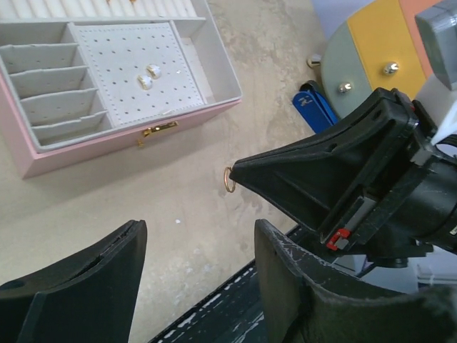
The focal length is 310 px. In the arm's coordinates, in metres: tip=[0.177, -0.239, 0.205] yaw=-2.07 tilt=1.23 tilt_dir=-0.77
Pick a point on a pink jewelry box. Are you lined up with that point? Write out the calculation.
Pink jewelry box: at (5, 37)
Going straight down, the gripper lands at: (84, 248)
Error right in the image ≈ -0.096 m
Error up in the image ≈ 0.146 m
Image right, in the arm's axes = (cos(yaw), sin(yaw)) = (cos(-2.07), sin(-2.07)) = (-0.479, -0.878)
Image up, in the arm's axes = (-sin(yaw), cos(yaw)) = (0.878, -0.479)
Move = error right · image right + error up · image up = -0.096 · (-0.479, -0.878) + 0.146 · (0.878, -0.479) = (0.174, 0.014) m
Target = tip + move = (0.177, -0.239) + (0.174, 0.014) = (0.351, -0.225) m
Distance to move = √(0.174² + 0.014²) = 0.175 m
Lined up (within 0.02 m)? 0.175 ≥ 0.02, so no
